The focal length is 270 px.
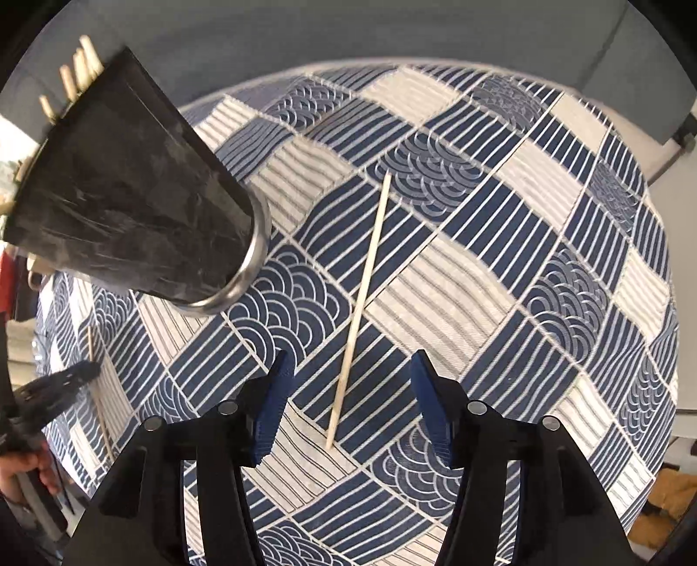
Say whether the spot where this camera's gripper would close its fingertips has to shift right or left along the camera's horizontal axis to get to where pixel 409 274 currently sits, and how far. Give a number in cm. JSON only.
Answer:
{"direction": "right", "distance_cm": 3.8}

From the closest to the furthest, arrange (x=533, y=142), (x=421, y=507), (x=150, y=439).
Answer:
(x=150, y=439) → (x=421, y=507) → (x=533, y=142)

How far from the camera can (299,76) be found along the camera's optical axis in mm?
232

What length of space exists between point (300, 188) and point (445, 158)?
4.61 inches

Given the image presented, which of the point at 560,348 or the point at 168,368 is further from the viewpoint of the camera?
the point at 168,368

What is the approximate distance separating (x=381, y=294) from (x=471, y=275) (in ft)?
0.20

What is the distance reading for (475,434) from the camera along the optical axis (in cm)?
6.6

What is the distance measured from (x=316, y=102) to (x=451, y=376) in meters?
0.27

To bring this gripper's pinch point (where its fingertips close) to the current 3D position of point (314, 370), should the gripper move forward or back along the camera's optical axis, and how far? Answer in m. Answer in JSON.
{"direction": "forward", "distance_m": 0.033}

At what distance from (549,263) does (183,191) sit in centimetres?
23.1

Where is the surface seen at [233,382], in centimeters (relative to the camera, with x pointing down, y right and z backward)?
(6.5, -8.0, -16.8)

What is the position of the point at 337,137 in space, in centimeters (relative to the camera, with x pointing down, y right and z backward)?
(-12.9, -0.8, -20.1)

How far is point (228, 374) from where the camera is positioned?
0.17 metres

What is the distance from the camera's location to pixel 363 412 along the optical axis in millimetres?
152

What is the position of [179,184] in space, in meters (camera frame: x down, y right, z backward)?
(-0.049, -0.078, -0.099)

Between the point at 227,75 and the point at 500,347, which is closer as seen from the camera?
the point at 500,347

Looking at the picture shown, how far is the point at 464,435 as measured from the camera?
0.07m

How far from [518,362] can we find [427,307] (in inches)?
2.90

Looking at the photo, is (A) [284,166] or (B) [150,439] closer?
(B) [150,439]

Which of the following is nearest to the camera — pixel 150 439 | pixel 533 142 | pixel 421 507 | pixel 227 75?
pixel 150 439

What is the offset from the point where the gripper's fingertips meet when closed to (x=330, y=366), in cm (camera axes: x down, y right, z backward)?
(1.1, -1.2, -3.2)

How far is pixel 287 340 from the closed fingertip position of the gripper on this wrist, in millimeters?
57

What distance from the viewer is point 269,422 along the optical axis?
3.17 inches

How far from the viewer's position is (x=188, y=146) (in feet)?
0.33

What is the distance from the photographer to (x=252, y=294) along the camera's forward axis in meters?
0.18

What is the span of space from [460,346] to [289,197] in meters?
0.16

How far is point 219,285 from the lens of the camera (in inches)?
6.43
